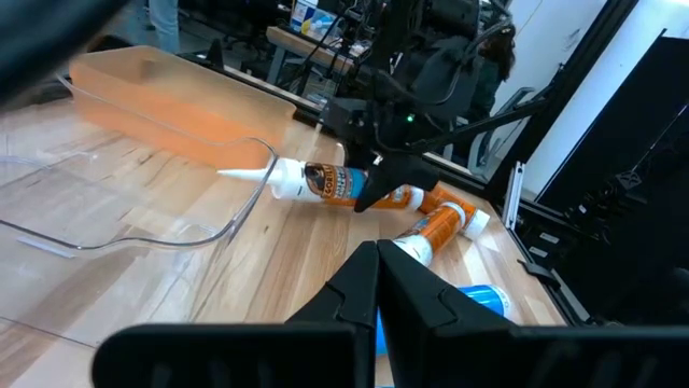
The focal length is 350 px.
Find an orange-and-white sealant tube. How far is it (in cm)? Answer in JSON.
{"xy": [424, 238], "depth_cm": 42.2}
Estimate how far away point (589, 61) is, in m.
0.68
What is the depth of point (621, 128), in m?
2.47
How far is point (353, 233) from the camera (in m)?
0.46
